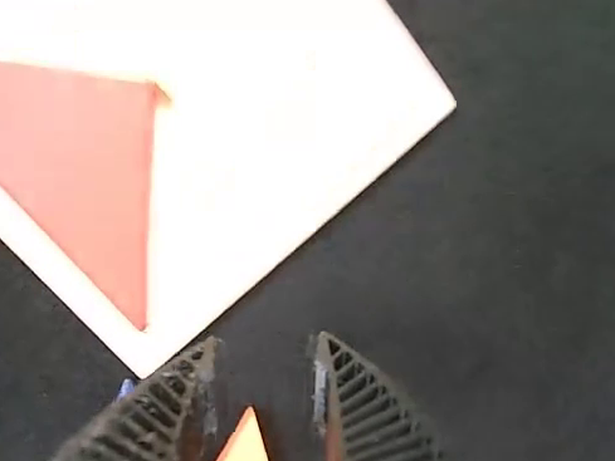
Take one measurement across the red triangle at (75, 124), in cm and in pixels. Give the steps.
Actual size ≈ 4.4 cm
Opposite edges: (6, 191), (121, 81)
Size in the image = sqrt((121 - 6)^2 + (191 - 81)^2) = 159 px
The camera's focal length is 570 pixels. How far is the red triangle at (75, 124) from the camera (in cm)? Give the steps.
Distance from the camera = focal length * actual size / size in the image = 570 * 4.4 / 159 = 15.8 cm
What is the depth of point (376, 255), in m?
0.176
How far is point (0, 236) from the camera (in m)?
0.160
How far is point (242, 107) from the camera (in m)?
0.161
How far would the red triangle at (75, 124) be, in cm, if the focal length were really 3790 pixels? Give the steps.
Distance from the camera = focal length * actual size / size in the image = 3790 * 4.4 / 159 = 104.9 cm
